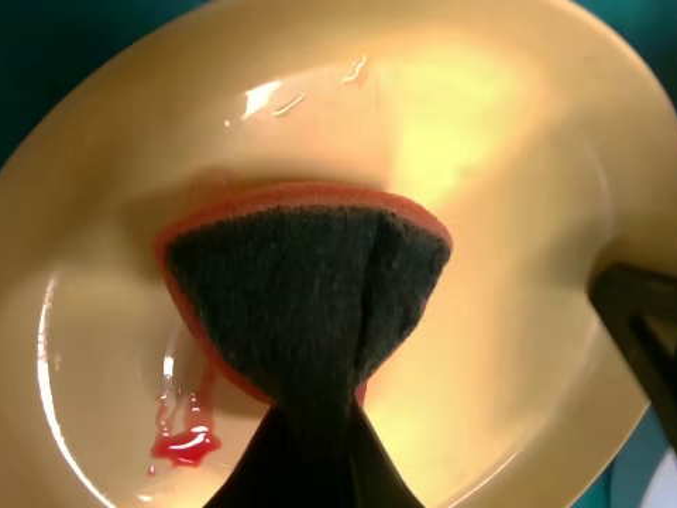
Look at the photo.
Give a pixel on a plate, and its distance along the optical axis in cm.
(511, 157), 11.9 centimetres
Point to the red-edged dark sponge, then give the depth in cm.
(299, 288), 7.9 centimetres
